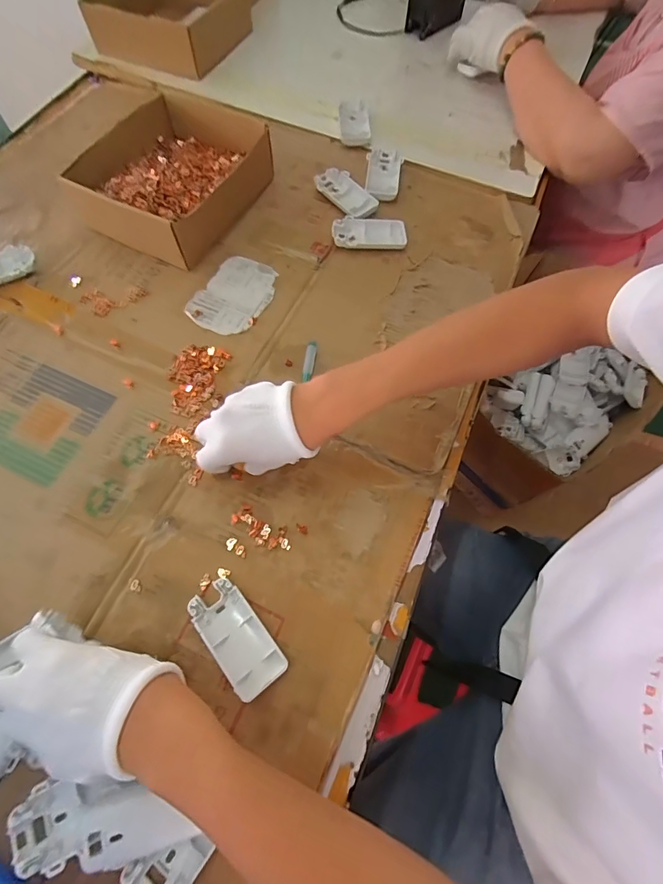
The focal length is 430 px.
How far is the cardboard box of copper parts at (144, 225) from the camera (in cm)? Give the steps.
Endpoints: (114, 240), (243, 113)
Physical size: about 24.0 cm
Apparent size = sqrt((243 - 114)^2 + (240 - 113)^2) = 181 px
Depth = focal length * physical size / apparent size = 430 * 24.0 / 181 = 57.0 cm
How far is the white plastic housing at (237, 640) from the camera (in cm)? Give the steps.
Endpoints: (195, 595), (263, 692)
Physical size: about 10.3 cm
Apparent size = sqrt((263 - 195)^2 + (692 - 595)^2) = 118 px
Depth = focal length * physical size / apparent size = 430 * 10.3 / 118 = 37.5 cm
